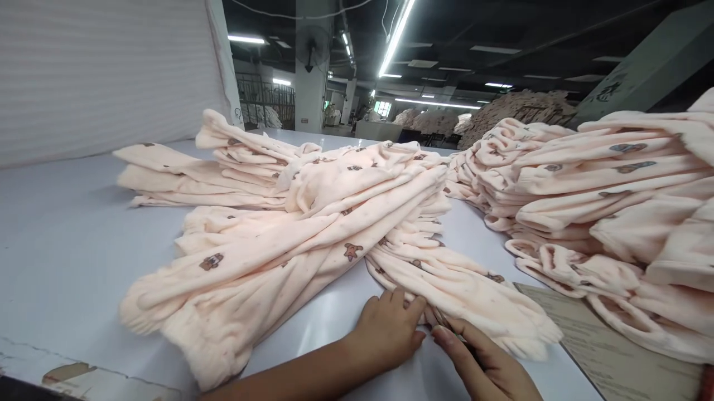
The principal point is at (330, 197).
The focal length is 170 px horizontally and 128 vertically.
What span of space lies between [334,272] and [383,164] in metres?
0.30

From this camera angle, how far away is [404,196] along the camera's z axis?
1.138ft

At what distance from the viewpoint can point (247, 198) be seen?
0.51 m

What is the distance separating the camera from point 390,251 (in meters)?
0.36

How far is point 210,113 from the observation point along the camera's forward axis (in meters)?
0.43

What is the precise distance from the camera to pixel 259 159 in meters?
0.45

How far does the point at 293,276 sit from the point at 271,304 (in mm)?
52

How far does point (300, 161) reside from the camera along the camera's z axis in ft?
1.53

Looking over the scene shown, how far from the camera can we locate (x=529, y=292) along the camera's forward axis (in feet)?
1.21

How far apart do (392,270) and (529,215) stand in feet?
1.34

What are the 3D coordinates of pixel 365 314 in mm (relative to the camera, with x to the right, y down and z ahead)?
(49, 218, 245)

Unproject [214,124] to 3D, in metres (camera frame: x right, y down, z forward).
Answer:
(-0.290, -0.247, 0.436)

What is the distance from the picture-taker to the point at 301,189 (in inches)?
17.26

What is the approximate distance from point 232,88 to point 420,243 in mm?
2103

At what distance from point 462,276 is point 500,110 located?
492.6 centimetres

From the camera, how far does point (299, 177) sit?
446 millimetres

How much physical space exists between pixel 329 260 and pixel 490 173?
2.212 feet

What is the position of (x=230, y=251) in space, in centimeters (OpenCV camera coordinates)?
(-16.4, 11.7, 28.6)
